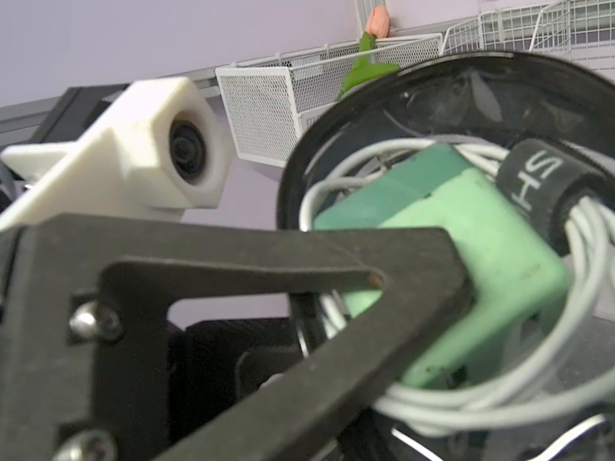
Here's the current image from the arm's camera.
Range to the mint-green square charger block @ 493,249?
7.8 centimeters
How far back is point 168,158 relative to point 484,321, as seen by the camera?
5.3 centimeters
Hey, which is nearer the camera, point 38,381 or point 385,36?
point 38,381
